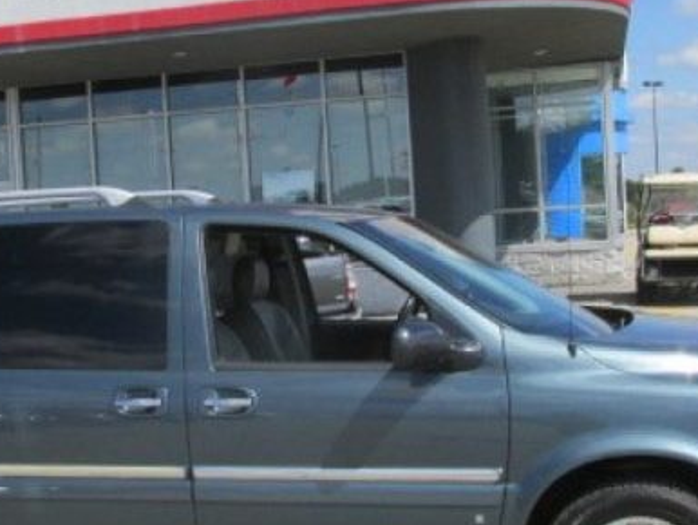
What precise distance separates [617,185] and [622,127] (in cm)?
1125

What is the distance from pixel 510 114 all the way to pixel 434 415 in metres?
16.8

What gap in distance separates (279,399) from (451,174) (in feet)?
38.9

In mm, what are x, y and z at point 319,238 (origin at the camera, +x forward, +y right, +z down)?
(4707, -120, -97)

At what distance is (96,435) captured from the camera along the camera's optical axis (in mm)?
4523

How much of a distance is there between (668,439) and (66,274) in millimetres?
2392

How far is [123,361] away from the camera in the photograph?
180 inches

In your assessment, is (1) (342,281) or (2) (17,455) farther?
(1) (342,281)

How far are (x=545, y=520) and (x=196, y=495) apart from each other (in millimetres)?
1307

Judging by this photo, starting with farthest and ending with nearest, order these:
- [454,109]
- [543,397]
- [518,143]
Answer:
[518,143] > [454,109] > [543,397]

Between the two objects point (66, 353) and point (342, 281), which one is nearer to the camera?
point (66, 353)

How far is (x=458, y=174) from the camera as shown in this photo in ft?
52.7

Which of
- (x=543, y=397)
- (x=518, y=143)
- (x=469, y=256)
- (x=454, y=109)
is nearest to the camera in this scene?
(x=543, y=397)

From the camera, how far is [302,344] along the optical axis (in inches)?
201

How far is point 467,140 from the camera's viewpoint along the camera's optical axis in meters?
16.0

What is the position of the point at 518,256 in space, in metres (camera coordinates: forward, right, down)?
(20.06, 2.83, -0.11)

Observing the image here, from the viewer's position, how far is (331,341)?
545cm

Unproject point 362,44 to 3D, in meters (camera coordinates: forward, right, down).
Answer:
(16.46, 0.18, -3.03)

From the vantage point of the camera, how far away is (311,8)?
47.0 feet

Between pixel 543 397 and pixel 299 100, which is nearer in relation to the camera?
pixel 543 397

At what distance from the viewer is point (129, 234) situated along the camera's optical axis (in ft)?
15.6

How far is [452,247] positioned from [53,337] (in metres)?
1.74

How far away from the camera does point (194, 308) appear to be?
15.0 ft
